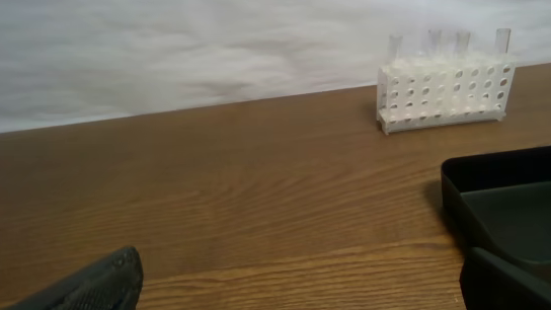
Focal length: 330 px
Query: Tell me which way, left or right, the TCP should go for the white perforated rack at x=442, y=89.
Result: right
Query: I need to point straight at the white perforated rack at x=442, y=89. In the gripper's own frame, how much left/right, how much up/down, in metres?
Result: right by 0.182; down by 0.052
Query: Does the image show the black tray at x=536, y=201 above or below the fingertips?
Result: above
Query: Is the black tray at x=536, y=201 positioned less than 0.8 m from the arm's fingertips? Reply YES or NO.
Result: YES
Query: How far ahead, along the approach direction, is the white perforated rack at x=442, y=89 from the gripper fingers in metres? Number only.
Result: 0.365
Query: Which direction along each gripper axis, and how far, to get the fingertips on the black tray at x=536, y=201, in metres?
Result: right by 0.234; down by 0.121; forward by 0.207
